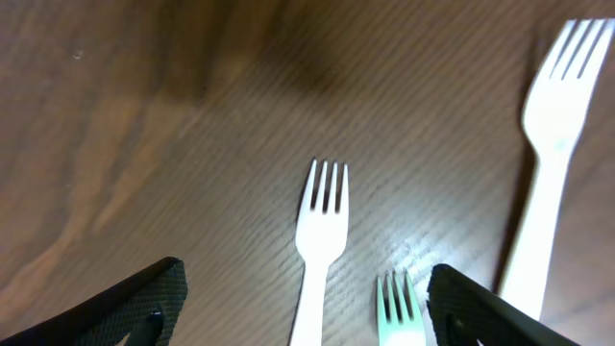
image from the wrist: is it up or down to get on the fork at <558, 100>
Up
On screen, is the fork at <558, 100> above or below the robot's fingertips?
Above
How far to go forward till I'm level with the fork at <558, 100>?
7.1 cm
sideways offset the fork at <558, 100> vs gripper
Right by 11.6 cm
